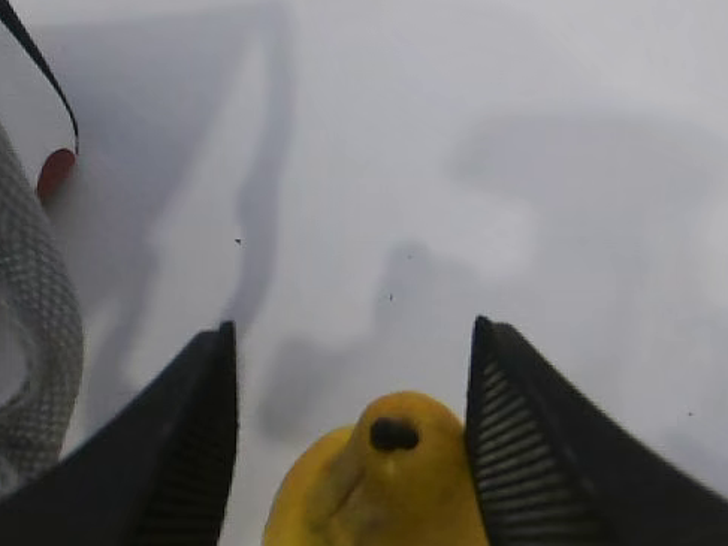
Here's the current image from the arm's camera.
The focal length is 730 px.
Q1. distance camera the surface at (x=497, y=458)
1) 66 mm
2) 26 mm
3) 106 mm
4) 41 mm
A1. 3) 106 mm

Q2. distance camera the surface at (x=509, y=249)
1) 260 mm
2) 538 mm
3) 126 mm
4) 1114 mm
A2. 1) 260 mm

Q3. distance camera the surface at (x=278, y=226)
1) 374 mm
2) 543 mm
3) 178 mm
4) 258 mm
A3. 4) 258 mm

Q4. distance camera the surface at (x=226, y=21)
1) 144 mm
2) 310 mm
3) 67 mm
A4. 2) 310 mm

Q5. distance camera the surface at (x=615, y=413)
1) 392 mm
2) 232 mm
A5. 2) 232 mm

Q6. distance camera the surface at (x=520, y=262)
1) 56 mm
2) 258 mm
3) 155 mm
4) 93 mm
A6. 2) 258 mm

